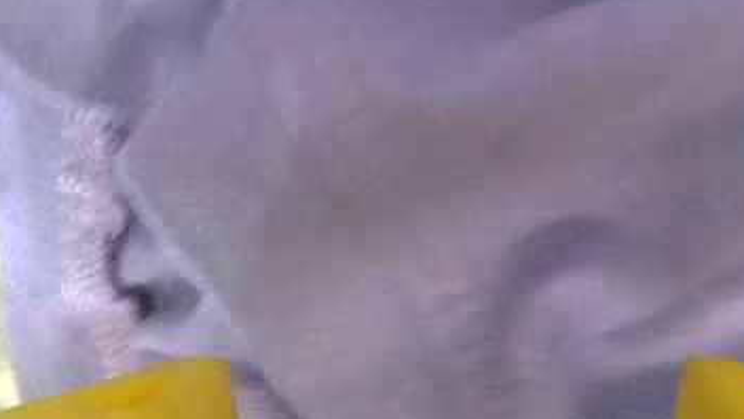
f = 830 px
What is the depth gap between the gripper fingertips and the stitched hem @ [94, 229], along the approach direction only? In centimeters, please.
2.0 centimeters along the approach axis.
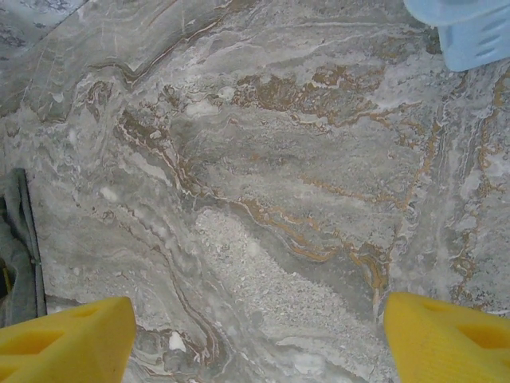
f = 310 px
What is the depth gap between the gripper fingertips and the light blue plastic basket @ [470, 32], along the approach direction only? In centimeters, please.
7.7 centimeters along the approach axis.
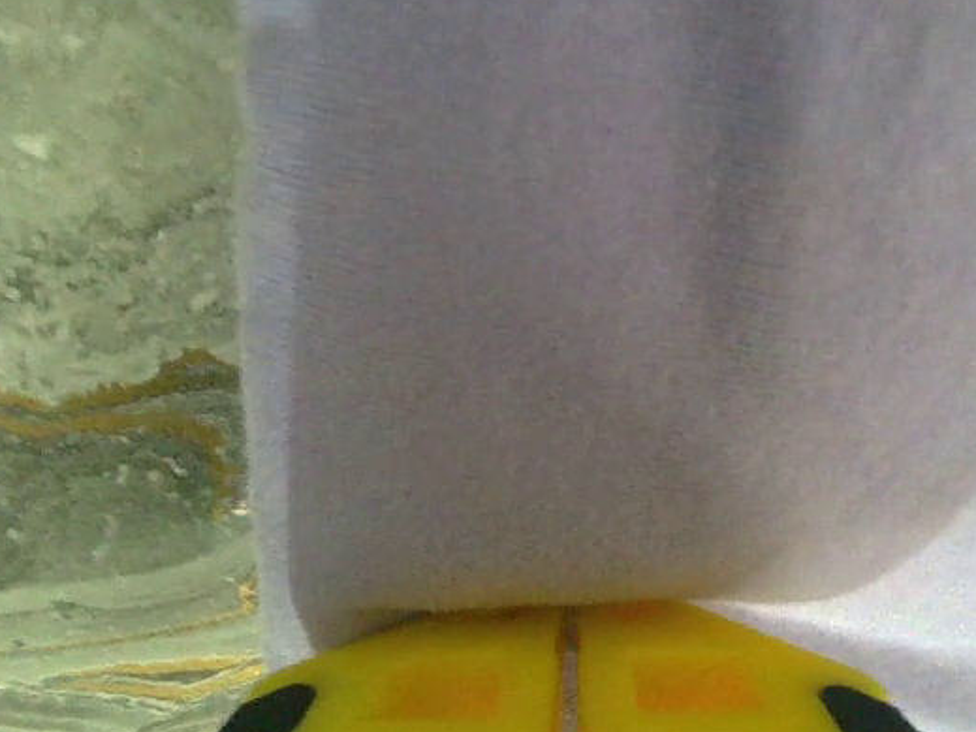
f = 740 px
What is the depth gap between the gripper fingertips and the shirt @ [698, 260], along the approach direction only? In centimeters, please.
1.1 centimeters along the approach axis.
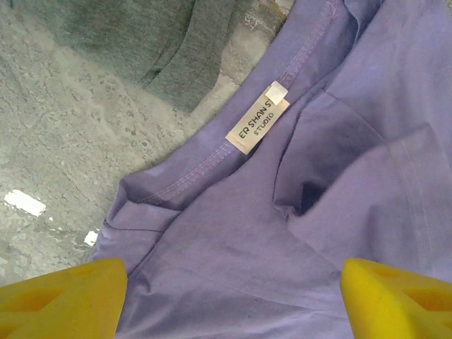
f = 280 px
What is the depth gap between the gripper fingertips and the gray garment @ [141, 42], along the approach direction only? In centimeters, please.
5.2 centimeters along the approach axis.
